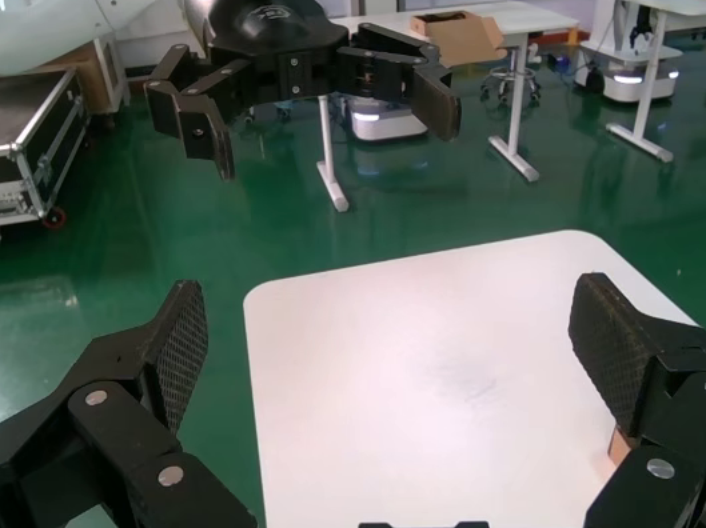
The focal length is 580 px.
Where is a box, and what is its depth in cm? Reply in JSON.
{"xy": [466, 36], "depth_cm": 235.2}
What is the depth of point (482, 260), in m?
0.93
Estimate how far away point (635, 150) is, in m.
3.01
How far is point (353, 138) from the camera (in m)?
3.36
